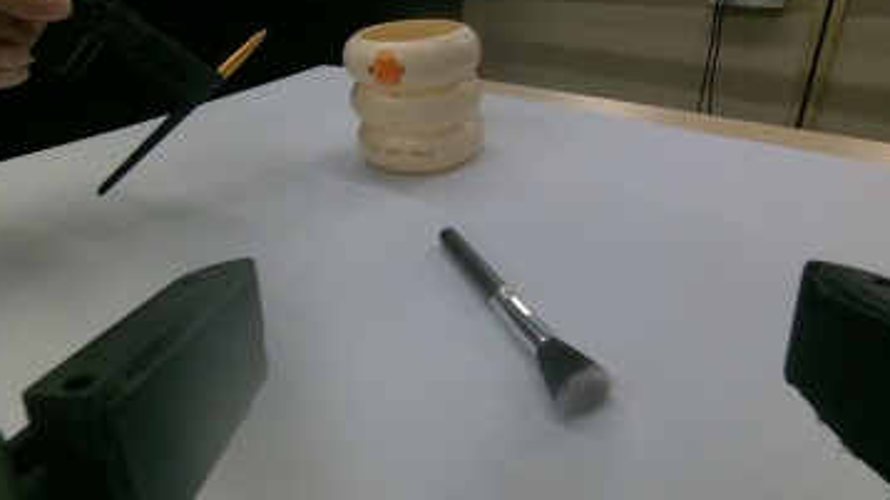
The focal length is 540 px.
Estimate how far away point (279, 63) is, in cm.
103.0
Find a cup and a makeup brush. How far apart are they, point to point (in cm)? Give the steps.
Cup: pixel (411, 58), depth ≈ 36.3 cm
Makeup brush: pixel (575, 376), depth ≈ 20.7 cm
Offset in the image plane ≈ 19.3 cm
Depth offset = 36.3 - 20.7 = 15.6 cm
Distance = √(offset in the image plane² + depth offset²) = √(19.3² + 15.6²) = 24.8 cm
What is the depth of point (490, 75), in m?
1.791
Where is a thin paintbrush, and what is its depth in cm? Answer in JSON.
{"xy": [232, 63], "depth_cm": 35.2}
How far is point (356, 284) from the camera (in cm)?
29.9
